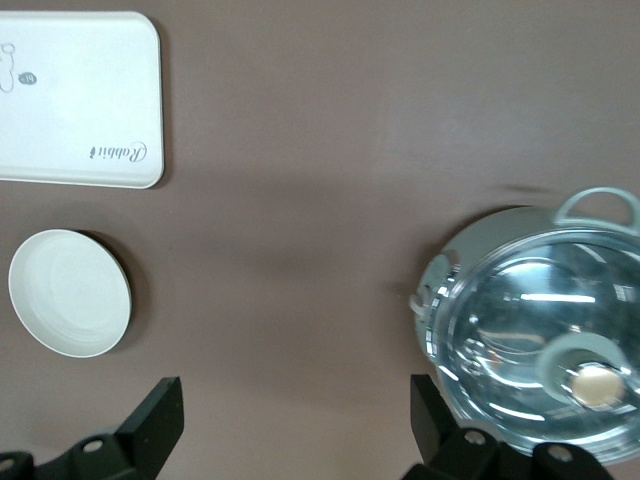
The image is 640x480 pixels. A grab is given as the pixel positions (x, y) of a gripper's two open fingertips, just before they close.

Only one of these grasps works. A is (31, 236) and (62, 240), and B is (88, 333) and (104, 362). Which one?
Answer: B

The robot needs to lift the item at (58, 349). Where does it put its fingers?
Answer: [[38, 227], [51, 251]]

